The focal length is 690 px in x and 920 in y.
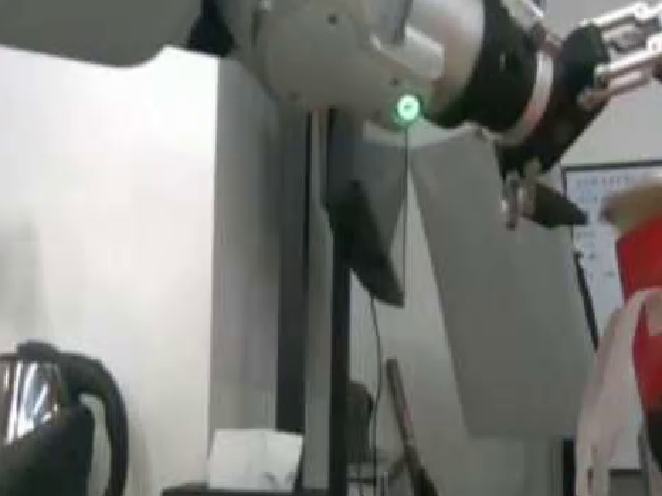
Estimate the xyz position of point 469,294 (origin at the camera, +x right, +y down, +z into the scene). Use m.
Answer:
(0.382, 0.098, 1.914)

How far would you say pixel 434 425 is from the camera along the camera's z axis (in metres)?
3.236

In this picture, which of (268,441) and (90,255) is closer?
(268,441)

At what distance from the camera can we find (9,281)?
103.7 cm

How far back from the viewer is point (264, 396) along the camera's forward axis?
1146mm

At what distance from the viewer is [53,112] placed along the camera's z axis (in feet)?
3.467

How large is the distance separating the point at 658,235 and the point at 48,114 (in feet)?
2.884

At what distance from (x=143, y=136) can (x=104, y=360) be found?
0.821ft

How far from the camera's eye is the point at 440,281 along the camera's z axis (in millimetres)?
1983

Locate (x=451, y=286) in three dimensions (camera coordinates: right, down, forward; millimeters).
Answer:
(341, 86, 1967)

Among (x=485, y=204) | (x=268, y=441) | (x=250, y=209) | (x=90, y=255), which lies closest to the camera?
(x=268, y=441)

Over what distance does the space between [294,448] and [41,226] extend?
0.466 m

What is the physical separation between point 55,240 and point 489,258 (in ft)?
3.725

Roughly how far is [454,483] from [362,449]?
4.324 feet

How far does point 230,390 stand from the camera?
1.029 m

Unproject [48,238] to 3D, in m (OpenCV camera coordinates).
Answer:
(-0.417, -0.009, 1.034)

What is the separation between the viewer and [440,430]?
3.243 metres

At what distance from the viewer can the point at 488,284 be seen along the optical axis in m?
1.853

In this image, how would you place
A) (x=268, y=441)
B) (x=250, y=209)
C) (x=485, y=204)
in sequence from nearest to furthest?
(x=268, y=441), (x=250, y=209), (x=485, y=204)

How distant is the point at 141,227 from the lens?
1.010 meters

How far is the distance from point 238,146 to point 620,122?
212.6 cm

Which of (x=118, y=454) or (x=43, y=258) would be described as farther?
(x=43, y=258)
